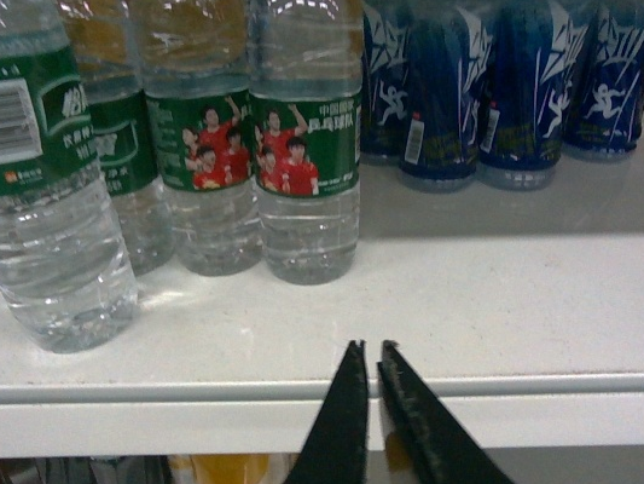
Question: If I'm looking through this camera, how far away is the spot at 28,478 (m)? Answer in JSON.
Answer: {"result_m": 0.493}

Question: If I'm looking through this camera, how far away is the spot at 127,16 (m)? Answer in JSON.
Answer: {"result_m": 0.248}

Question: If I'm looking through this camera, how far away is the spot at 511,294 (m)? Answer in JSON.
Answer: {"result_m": 0.294}

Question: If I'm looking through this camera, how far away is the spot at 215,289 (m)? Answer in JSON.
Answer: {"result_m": 0.303}

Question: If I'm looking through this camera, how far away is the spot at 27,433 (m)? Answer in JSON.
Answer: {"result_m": 0.234}

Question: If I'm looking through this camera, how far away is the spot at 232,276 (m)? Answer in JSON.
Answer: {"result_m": 0.315}

